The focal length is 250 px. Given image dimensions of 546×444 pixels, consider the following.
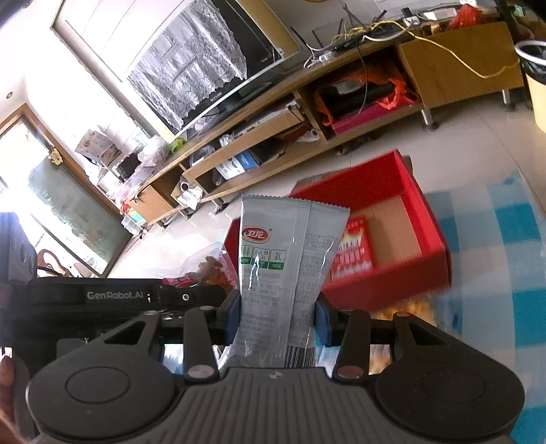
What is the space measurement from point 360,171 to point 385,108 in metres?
0.609

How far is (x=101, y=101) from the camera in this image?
54.78 inches

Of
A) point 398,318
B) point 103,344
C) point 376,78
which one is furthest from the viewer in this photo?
point 376,78

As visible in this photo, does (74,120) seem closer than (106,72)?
No

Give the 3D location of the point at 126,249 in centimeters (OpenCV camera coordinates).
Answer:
(-160.6, 13.9, 243.0)

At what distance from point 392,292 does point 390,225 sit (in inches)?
5.21

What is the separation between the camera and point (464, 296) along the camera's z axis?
0.643 ft

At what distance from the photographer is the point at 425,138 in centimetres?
77.5

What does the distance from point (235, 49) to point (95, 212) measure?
253.7cm

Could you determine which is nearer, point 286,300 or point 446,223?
point 286,300

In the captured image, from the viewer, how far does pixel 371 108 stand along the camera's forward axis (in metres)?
0.782

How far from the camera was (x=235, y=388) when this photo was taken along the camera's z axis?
50 millimetres

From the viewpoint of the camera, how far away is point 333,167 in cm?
101.2

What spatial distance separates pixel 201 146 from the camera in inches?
43.54

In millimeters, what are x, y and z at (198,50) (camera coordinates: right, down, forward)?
(-343, -835, 883)

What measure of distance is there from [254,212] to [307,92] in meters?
0.879

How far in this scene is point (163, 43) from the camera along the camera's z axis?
0.865 meters

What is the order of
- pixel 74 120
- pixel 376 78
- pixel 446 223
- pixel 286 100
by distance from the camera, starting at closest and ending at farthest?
pixel 446 223 < pixel 376 78 < pixel 286 100 < pixel 74 120

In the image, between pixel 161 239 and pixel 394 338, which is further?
pixel 161 239

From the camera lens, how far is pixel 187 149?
1.178 m

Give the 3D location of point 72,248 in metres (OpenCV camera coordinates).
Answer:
(-2.235, 0.131, 2.150)

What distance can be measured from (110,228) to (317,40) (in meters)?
2.808

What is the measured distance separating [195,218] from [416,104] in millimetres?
1402
